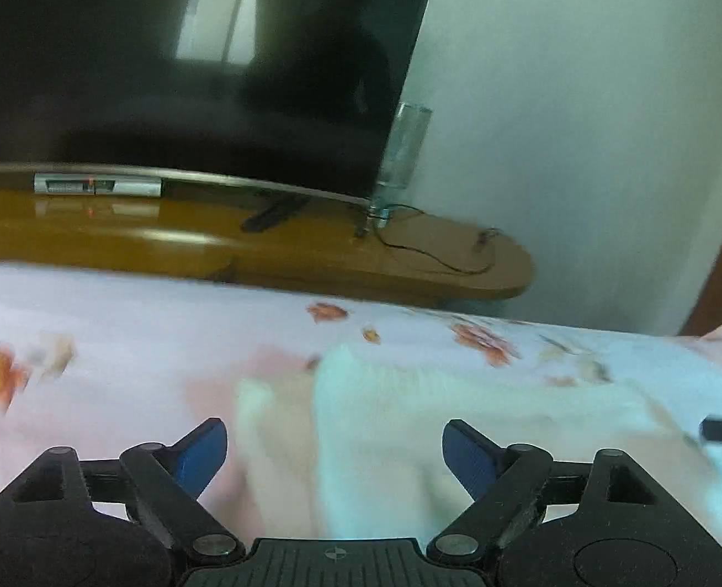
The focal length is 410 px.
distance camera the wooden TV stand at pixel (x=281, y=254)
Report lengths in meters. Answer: Close to 0.637 m.
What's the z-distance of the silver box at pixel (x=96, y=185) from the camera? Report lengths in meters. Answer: Somewhere near 0.650 m.
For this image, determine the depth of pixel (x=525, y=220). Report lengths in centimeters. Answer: It's 118.2 cm away.
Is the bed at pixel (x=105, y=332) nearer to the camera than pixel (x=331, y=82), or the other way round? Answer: The bed at pixel (x=105, y=332), I think.
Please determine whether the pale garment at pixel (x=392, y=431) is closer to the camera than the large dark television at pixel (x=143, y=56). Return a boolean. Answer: true
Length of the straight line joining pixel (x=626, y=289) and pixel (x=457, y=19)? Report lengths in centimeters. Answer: They're about 117.4 cm apart.
